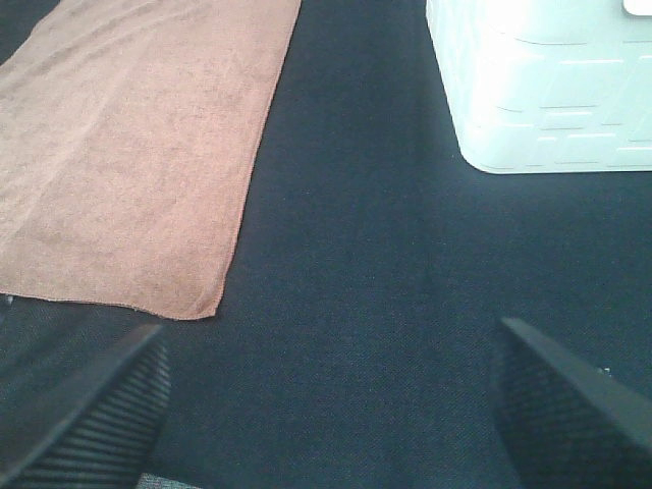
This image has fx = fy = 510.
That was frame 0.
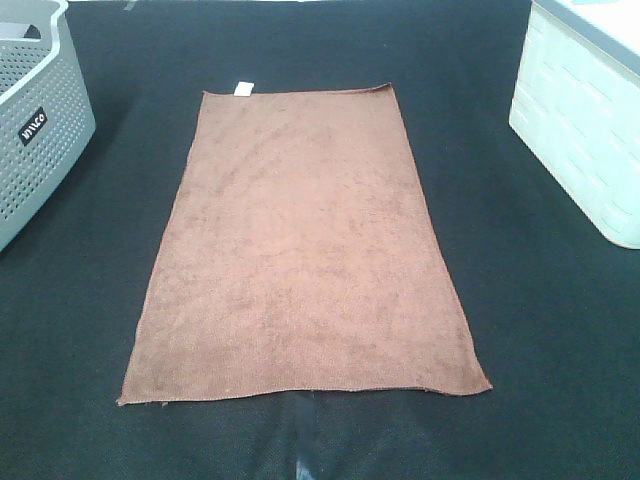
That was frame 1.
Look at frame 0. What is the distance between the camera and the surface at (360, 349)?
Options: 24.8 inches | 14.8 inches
14.8 inches
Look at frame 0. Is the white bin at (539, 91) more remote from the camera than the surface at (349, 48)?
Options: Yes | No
No
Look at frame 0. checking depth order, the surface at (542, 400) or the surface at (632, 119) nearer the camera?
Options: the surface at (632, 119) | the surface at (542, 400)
the surface at (542, 400)
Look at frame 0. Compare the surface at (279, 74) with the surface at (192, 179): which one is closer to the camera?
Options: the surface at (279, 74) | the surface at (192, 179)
the surface at (192, 179)
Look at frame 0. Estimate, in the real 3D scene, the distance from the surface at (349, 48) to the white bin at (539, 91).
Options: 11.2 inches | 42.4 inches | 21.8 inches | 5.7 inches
11.2 inches
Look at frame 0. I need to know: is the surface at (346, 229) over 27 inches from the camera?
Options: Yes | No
No
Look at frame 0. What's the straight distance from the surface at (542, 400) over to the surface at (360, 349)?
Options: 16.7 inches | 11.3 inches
11.3 inches
